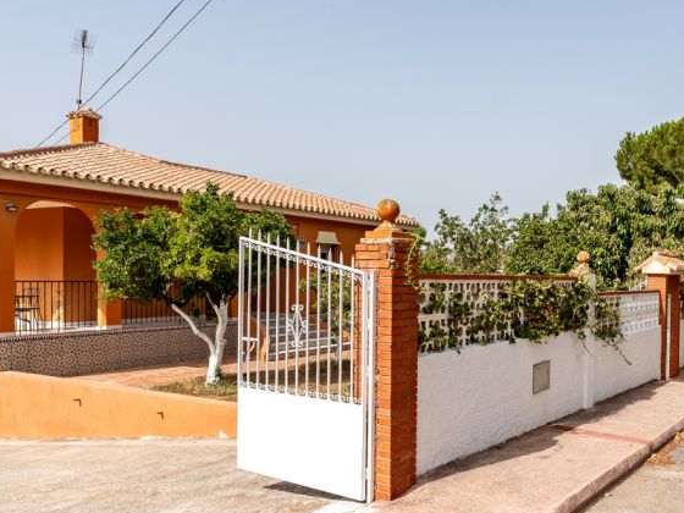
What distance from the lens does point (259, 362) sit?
264 inches

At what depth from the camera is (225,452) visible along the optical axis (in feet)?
30.2

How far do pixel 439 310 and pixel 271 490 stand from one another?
2.28 metres

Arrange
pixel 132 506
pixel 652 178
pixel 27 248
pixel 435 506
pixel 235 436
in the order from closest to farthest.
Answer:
pixel 435 506, pixel 132 506, pixel 235 436, pixel 27 248, pixel 652 178

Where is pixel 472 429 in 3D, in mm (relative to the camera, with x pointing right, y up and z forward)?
(1315, -1732, 6991)

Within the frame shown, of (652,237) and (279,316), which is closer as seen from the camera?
(279,316)

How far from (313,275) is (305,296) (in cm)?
20

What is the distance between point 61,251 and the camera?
1791cm

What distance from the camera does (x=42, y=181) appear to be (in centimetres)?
1548

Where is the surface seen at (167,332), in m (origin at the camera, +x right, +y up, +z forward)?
(-3.54, -1.67, 16.17)

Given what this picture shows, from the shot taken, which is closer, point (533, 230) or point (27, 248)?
point (533, 230)

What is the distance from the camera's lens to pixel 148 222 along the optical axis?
42.4ft

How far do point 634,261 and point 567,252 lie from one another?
230cm

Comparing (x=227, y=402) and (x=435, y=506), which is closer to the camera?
(x=435, y=506)

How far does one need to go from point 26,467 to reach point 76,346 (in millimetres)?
5308

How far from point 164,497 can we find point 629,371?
736 centimetres

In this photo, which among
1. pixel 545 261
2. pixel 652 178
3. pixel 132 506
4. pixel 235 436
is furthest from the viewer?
pixel 652 178

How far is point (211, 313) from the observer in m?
15.4

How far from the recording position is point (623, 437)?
7.61m

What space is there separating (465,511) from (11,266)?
11.9 meters

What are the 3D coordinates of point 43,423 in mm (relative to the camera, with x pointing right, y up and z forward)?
(-4821, -2820, 12988)

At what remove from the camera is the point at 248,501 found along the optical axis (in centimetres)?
647

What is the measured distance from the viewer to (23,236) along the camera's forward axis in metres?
18.9
